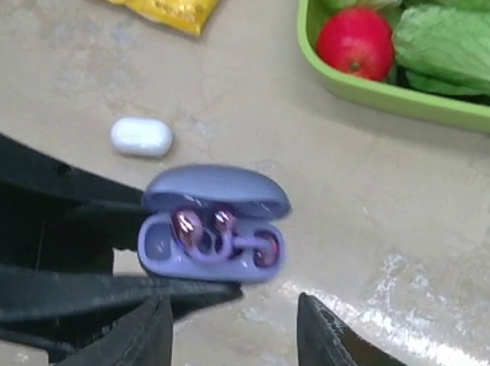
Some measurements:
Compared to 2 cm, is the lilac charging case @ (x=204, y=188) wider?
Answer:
Yes
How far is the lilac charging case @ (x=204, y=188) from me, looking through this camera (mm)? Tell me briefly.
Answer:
Seen from the camera, the lilac charging case @ (x=204, y=188) lies at a depth of 207 mm.
